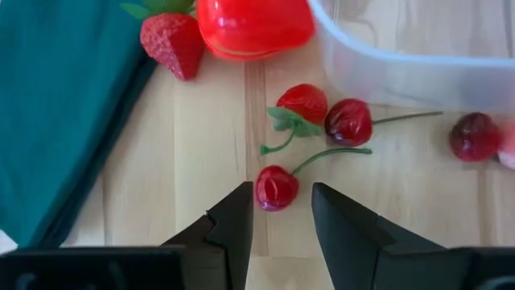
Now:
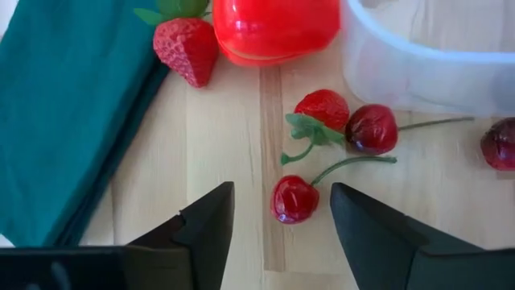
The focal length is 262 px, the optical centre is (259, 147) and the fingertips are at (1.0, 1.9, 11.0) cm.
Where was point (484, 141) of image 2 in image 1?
[451, 134]
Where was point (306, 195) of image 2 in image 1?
[286, 184]
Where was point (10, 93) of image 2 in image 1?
out of view
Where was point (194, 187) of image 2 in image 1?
[181, 177]
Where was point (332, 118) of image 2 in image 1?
[311, 111]
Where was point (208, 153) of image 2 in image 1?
[195, 144]
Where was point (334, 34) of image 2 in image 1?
[311, 32]
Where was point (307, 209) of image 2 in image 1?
[287, 197]
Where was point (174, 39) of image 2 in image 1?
[160, 33]
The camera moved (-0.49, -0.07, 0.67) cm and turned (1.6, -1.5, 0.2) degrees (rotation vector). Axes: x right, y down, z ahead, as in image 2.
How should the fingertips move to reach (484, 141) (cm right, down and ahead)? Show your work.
In image 1: (451, 134)
Lens distortion: small
Corrected for the turn = (451, 134) rotated by (-1.6, 1.5, -0.2) degrees = (462, 140)
Disparity in x = 462 − 484 = -22 px
Pixels from centre = 462 − 259 = 203 px
Depth = (focal length × move right − pixels from centre × move ahead) ÷ disparity = (262 × (-0.49) − 203 × 0.67) ÷ (-22) = (-128.38 − 136.01) ÷ (-22) = -264.39 ÷ (-22) = 12.0 cm
Right of the camera ≈ 10.5 cm
Down from the camera ≈ -0.3 cm
Offset = (right, down, depth) − fingertips = (10.5, -0.3, 12.0) − (1.0, 1.9, 11.0) = (9.5, -2.2, 1.0) cm
Between the fingers? no
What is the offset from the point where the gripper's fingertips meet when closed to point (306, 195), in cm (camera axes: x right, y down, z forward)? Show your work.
In image 1: (286, 184)
Lens distortion: small
Corrected for the turn = (286, 184) rotated by (-1.6, 1.5, -0.2) degrees = (293, 192)
Disparity in x = 293 − 306 = -13 px
Pixels from centre = 293 − 259 = 34 px
Depth = (focal length × move right − pixels from centre × move ahead) ÷ disparity = (262 × (-0.49) − 34 × 0.67) ÷ (-13) = (-128.38 − 22.78) ÷ (-13) = -151.16 ÷ (-13) = 11.6 cm
Right of the camera = (x − centre x) × depth ÷ focal length = (306 − 259) × 11.6 ÷ 262 = 2.1 cm
Down from the camera = (y − centre y) × depth ÷ focal length = (195 − 147) × 11.6 ÷ 262 = 2.1 cm
Offset = (right, down, depth) − fingertips = (2.1, 2.1, 11.6) − (1.0, 1.9, 11.0) = (1.1, 0.2, 0.6) cm
Between the fingers? maybe
